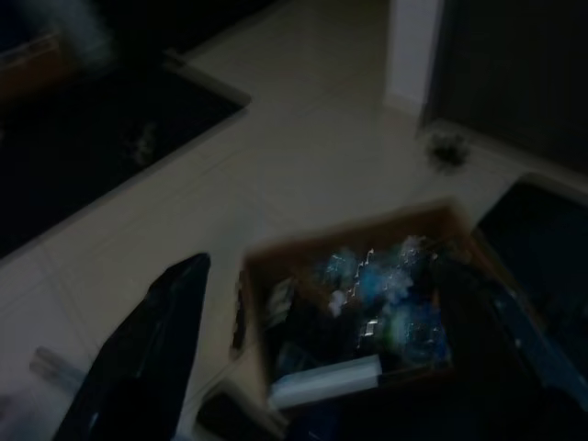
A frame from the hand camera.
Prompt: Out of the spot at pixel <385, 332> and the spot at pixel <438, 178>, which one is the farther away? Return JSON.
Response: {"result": "spot at pixel <438, 178>"}

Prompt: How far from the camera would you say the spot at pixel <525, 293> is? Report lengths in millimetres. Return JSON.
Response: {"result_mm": 619}

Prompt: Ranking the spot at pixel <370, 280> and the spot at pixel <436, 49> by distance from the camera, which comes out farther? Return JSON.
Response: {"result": "spot at pixel <436, 49>"}

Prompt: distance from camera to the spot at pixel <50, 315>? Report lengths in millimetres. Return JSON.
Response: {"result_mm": 779}

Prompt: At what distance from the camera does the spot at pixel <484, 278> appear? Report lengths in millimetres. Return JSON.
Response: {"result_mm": 86}

